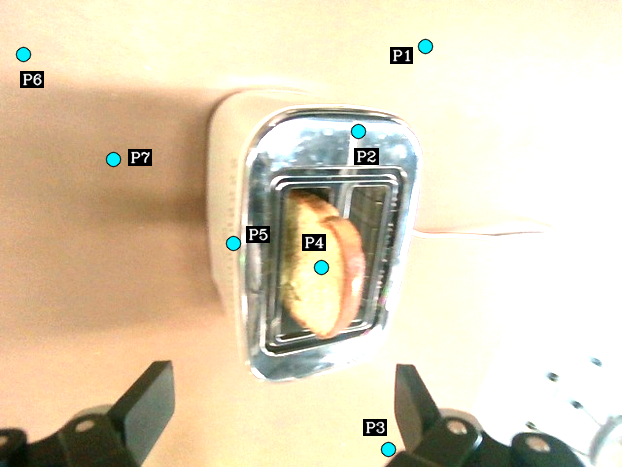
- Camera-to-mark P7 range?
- Measured from the camera, mark P7 is 38.7 centimeters away.
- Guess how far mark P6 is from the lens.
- Mark P6 lies at roughly 32.8 centimeters from the camera.
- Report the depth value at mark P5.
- Looking through the camera, mark P5 is about 29.8 centimeters away.
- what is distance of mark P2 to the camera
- The distance between the lens and mark P2 is 28.0 centimeters.
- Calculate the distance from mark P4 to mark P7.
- As the crow flies, mark P4 to mark P7 is 25.8 centimeters.
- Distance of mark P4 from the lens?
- Seen from the camera, mark P4 lies at a depth of 28.4 centimeters.
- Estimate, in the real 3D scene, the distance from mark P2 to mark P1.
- Between mark P2 and mark P1, the distance is 27.4 centimeters.
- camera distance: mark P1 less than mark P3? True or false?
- True.
